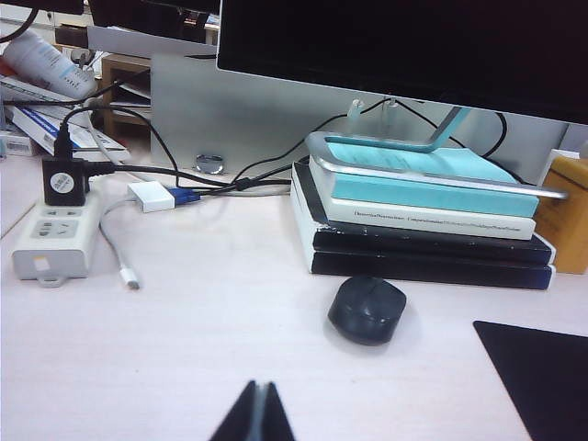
whats the distance gripper tips -> the teal book
Reply in plain English.
Answer: 30.1cm in a straight line.
Tell me whether the black mouse sits left of the fingers. Answer yes or no.
Answer: no
i need the depth for the black mouse
Reply in plain English.
Answer: Depth: 23.0cm.
